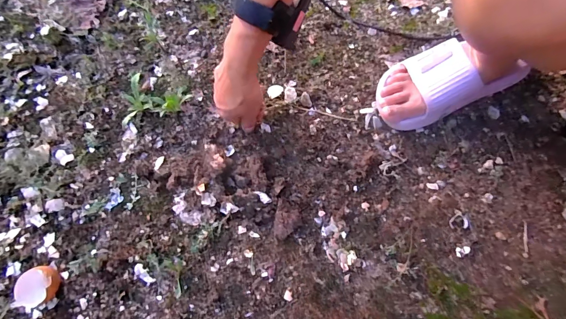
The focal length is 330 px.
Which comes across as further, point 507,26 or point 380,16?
point 380,16

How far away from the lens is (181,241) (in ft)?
1.559

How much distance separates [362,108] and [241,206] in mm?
250

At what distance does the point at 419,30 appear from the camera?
592 mm

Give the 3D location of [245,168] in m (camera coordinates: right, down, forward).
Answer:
(-0.056, 0.014, 0.505)

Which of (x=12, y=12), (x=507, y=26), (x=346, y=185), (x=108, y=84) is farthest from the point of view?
(x=12, y=12)

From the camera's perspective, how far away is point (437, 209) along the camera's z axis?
1.622 ft

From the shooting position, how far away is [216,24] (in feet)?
2.009

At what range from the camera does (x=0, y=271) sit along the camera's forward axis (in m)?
0.457

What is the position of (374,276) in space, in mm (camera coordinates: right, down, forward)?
(128, 164, 467)

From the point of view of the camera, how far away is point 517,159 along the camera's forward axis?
517 mm

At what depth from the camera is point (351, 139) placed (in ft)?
1.751

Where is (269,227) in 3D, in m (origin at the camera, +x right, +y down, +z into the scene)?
(-0.020, 0.098, 0.486)

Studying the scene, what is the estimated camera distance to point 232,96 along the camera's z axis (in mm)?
428

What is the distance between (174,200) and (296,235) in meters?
0.186

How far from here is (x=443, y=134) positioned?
0.527m

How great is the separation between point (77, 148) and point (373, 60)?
504 mm

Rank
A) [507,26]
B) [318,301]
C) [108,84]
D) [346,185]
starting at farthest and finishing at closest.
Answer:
1. [108,84]
2. [346,185]
3. [318,301]
4. [507,26]

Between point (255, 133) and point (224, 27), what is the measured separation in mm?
225

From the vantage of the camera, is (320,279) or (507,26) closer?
(507,26)

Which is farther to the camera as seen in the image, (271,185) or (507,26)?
(271,185)

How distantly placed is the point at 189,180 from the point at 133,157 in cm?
9.8

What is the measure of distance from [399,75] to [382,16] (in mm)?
152
